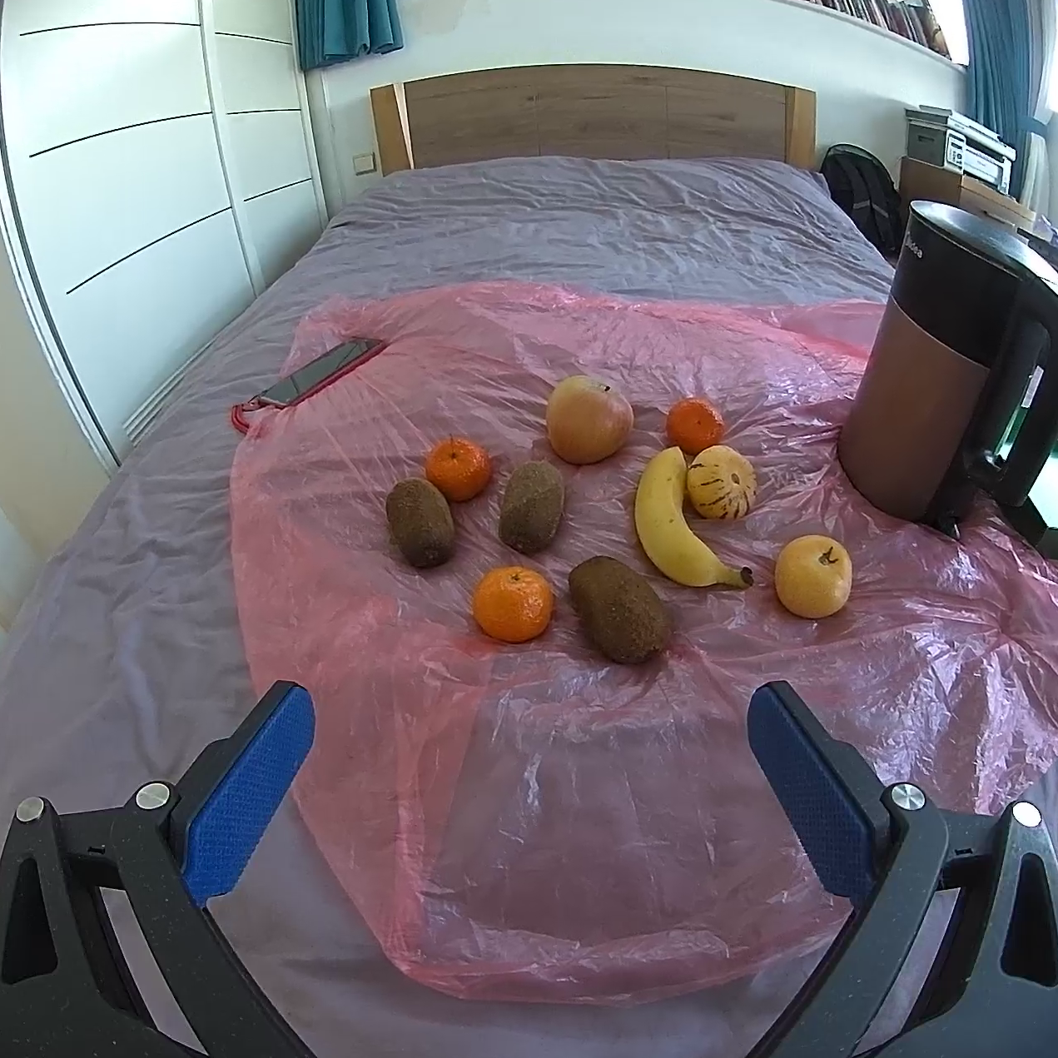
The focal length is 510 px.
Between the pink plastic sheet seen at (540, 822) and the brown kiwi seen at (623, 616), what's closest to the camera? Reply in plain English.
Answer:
the pink plastic sheet
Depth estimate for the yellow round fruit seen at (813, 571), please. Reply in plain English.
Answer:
Around 264 millimeters.
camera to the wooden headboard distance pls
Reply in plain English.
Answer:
Roughly 1234 millimeters.
